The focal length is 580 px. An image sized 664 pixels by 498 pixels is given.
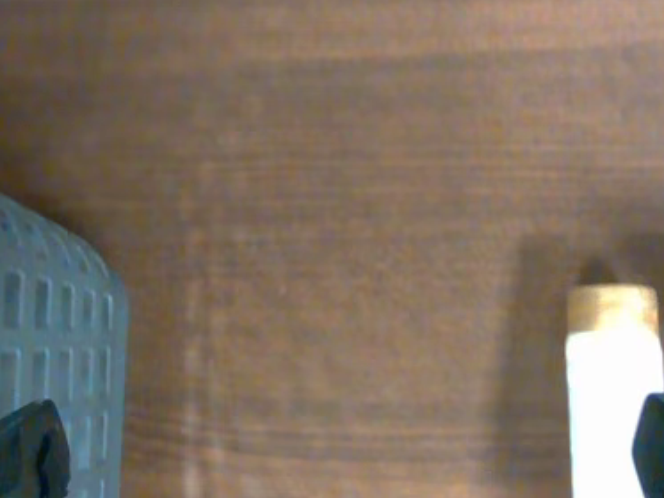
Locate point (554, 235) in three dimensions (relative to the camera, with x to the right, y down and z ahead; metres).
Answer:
(0.144, -0.009, 0.368)

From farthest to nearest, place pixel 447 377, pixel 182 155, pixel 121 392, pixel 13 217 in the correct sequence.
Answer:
pixel 182 155
pixel 121 392
pixel 447 377
pixel 13 217

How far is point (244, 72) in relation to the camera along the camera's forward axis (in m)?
0.42

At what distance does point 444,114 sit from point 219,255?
0.600ft

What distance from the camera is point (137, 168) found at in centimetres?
42.6

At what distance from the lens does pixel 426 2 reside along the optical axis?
0.41 metres

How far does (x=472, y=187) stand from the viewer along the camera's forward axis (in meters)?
0.38

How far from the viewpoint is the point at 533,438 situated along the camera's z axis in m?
0.35

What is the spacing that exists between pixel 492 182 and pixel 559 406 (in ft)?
0.48

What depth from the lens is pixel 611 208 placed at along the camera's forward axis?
1.198 ft

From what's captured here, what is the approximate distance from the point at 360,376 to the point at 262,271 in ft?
0.32

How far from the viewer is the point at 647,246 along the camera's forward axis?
357 millimetres

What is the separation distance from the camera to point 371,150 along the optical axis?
39.8 cm

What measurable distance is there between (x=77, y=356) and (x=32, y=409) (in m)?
0.25

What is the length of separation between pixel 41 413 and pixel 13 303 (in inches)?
7.62

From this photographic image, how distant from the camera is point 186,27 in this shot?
1.441 feet

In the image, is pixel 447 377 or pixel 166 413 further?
pixel 166 413

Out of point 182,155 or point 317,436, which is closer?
point 317,436

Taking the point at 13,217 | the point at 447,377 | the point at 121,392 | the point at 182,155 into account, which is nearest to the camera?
the point at 13,217

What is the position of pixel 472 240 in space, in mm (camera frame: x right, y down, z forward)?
(92, -6, 376)

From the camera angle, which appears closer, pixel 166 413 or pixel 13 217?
pixel 13 217

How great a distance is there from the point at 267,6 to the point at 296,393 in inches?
11.15

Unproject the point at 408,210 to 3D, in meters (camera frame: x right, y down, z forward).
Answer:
(0.052, -0.026, 0.387)
